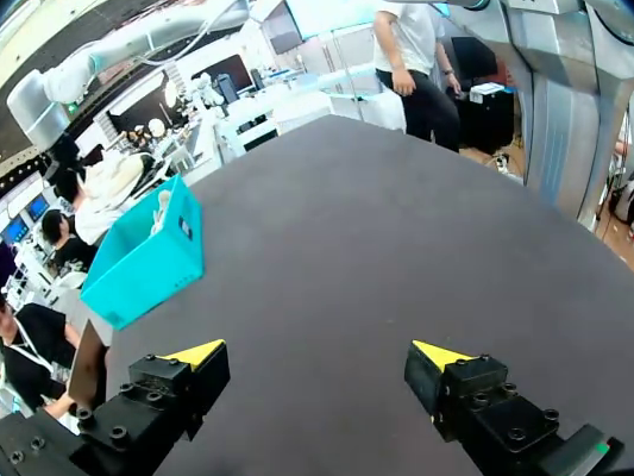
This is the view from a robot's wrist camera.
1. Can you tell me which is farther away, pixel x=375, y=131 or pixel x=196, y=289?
Pixel x=375, y=131
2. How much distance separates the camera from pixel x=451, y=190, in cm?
43.5 cm
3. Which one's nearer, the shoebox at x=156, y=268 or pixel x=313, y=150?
The shoebox at x=156, y=268
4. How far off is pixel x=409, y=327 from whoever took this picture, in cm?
28.0 cm
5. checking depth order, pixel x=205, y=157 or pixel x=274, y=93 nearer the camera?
Pixel x=274, y=93
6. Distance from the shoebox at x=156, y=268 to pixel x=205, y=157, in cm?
242.1 cm
